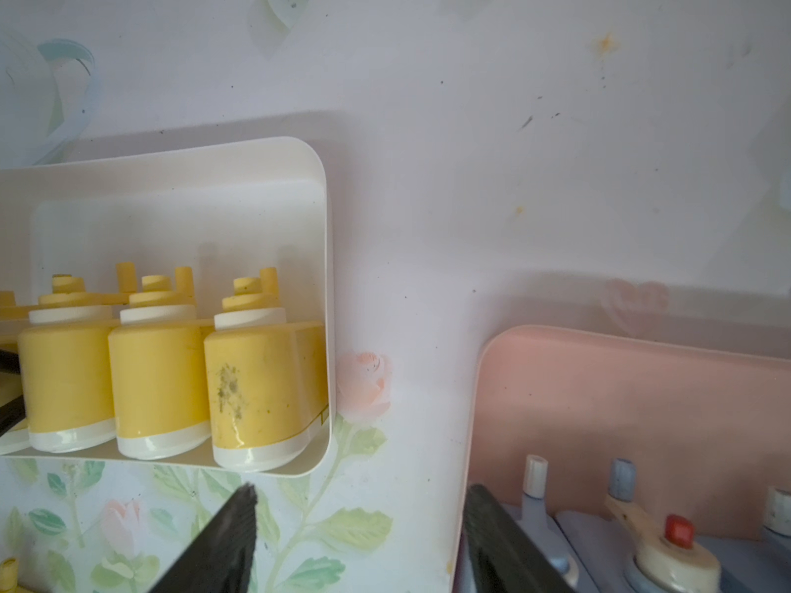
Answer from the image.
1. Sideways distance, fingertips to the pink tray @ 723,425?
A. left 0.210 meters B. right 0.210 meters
B
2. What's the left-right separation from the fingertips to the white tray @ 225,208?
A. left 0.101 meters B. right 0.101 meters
A
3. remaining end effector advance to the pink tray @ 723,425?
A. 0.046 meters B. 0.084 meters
B
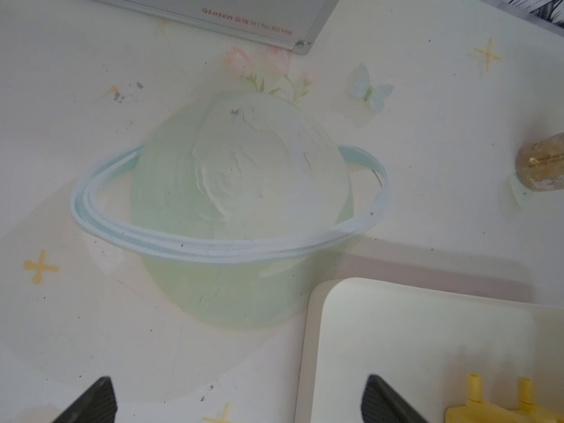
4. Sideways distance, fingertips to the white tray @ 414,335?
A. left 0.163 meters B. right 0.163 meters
B
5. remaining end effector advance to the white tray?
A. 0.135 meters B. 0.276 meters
A
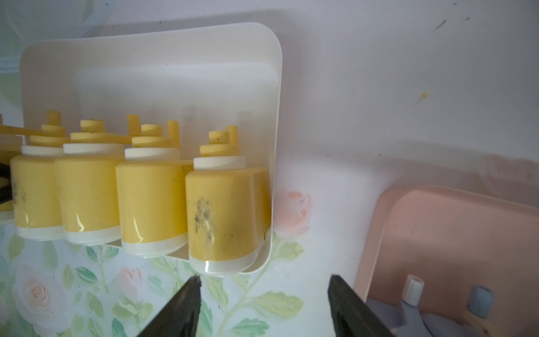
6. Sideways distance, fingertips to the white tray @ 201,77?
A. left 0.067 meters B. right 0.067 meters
A
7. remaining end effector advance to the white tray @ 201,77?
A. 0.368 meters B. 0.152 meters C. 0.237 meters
B
